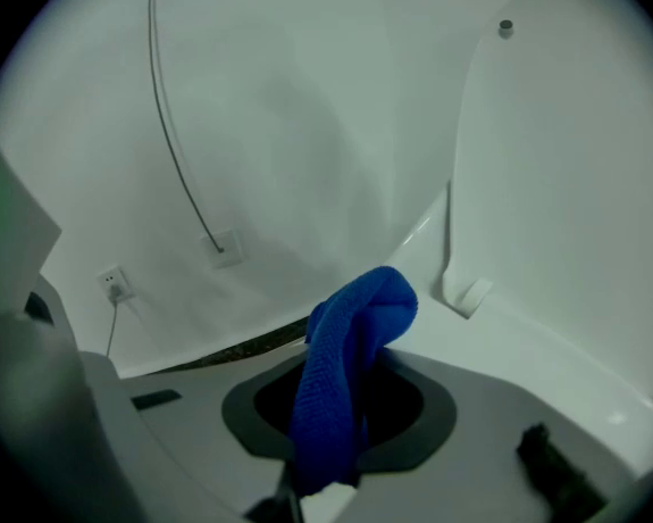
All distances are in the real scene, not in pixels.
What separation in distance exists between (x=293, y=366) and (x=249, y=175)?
0.451 meters

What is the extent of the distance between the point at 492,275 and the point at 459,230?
0.180ft

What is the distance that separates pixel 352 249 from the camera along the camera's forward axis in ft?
2.065

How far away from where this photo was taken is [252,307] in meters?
0.531

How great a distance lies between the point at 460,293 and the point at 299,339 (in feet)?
2.016

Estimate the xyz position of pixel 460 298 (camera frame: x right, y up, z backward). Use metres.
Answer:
(0.124, -0.035, -0.131)

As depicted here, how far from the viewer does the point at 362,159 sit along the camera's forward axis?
510mm

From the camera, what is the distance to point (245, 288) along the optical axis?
498 mm

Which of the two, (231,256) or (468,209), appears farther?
(231,256)

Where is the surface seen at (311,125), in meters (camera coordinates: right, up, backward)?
(-0.047, 0.377, -0.405)

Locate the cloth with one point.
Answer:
(343, 357)

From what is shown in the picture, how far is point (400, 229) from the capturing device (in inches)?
23.93

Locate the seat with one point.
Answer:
(520, 353)

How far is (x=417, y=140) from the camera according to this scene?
0.423 m

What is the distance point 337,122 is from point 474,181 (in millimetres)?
473

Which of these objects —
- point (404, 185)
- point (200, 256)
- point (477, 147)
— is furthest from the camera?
point (404, 185)

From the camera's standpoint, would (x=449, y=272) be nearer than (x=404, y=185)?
Yes

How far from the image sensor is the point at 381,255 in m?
0.708

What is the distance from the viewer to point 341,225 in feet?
1.870
